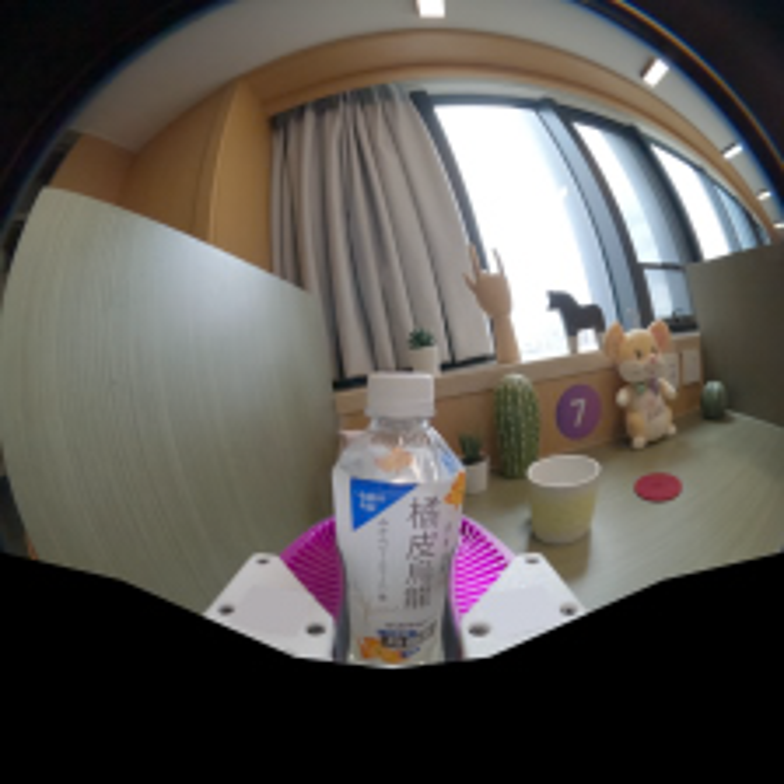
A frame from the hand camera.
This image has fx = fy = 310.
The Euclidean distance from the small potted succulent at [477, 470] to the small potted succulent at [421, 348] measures 25.6 cm.
